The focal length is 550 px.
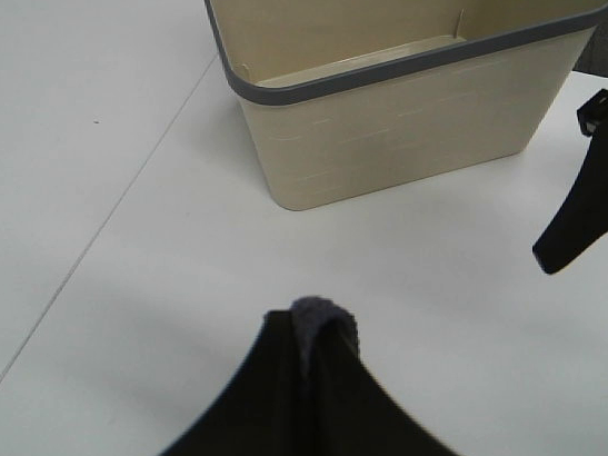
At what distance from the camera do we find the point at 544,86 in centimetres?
53.7

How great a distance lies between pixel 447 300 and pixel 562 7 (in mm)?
314

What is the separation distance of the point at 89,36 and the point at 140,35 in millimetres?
79

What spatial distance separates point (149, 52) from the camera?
2.556 feet

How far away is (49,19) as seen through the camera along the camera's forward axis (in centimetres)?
83.4

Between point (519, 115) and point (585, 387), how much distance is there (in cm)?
27.0

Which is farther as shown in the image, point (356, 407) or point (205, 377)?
point (205, 377)

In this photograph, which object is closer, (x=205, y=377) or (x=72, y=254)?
(x=205, y=377)

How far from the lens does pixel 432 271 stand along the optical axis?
1.900 ft

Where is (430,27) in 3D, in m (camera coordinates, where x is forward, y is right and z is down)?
(0.722, 0.167, -0.265)

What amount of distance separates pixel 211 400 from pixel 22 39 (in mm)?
626

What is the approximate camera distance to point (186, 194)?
0.652 metres

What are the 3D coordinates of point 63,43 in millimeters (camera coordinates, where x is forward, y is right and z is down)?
(803, -355, -272)

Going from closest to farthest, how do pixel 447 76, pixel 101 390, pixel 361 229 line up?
1. pixel 447 76
2. pixel 101 390
3. pixel 361 229

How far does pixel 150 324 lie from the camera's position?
57.4 centimetres

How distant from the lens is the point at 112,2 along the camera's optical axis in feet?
2.762

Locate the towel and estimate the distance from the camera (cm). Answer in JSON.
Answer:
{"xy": [326, 317], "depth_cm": 11.2}

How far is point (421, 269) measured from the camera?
22.90 inches
